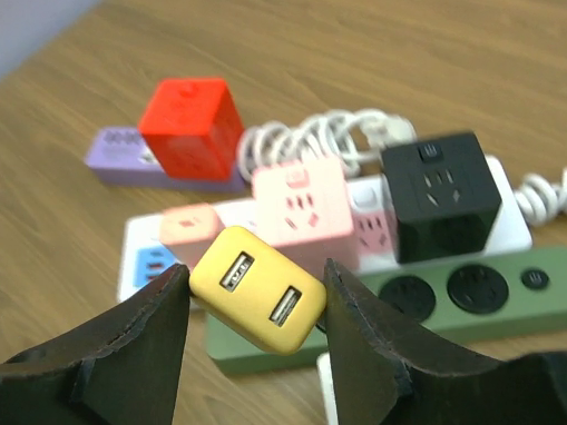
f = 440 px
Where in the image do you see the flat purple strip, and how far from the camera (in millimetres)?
column 120, row 152, 415 millimeters

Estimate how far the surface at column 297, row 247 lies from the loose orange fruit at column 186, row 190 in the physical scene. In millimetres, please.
not in view

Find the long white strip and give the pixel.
column 144, row 253

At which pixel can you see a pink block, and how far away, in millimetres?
column 299, row 204, 273 millimeters

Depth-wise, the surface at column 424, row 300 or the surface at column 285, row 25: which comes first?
the surface at column 424, row 300

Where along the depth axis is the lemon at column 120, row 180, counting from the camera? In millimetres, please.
not in this picture

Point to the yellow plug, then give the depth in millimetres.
column 254, row 288, 132 millimeters

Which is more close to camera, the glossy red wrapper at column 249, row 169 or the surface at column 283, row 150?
not in view

